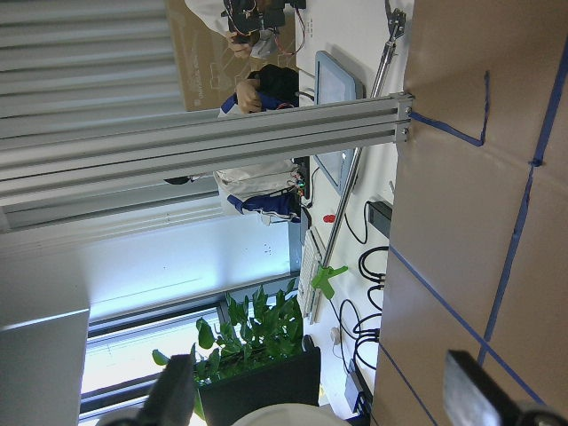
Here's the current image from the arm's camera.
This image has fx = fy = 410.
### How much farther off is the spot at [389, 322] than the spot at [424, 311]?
129 mm

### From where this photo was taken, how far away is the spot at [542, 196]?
405 mm

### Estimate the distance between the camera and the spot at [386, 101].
561 mm

